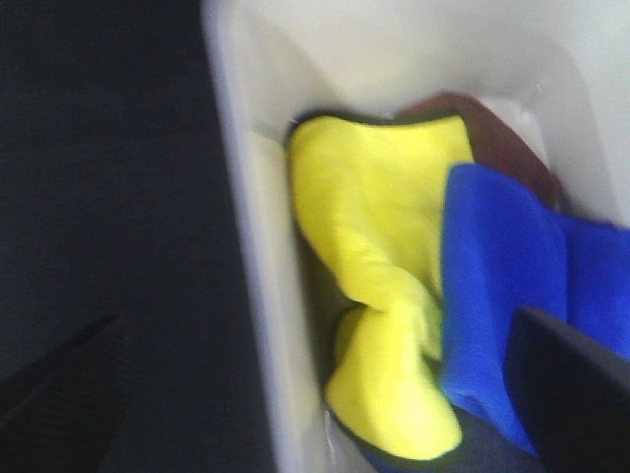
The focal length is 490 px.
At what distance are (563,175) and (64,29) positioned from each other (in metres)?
0.455

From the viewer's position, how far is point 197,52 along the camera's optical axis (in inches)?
17.45

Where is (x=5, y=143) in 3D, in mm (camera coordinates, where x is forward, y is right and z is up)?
(437, -272, 67)

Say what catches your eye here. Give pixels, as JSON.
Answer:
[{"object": "yellow towel", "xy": [378, 227]}, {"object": "blue towel", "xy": [501, 287]}]

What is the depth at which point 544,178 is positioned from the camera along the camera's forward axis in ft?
1.292

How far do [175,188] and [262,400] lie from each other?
18.8 cm

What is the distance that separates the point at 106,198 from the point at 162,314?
112 mm

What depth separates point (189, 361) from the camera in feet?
1.298

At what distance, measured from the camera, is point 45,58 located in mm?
448

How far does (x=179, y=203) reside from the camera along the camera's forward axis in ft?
1.377

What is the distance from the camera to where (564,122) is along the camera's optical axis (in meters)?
0.404

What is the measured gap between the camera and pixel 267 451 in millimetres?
379

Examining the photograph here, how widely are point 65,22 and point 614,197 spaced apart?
49.0cm

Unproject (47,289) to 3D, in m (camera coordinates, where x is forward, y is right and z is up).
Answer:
(0.412, -0.222, -0.058)

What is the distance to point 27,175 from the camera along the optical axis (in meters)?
0.431
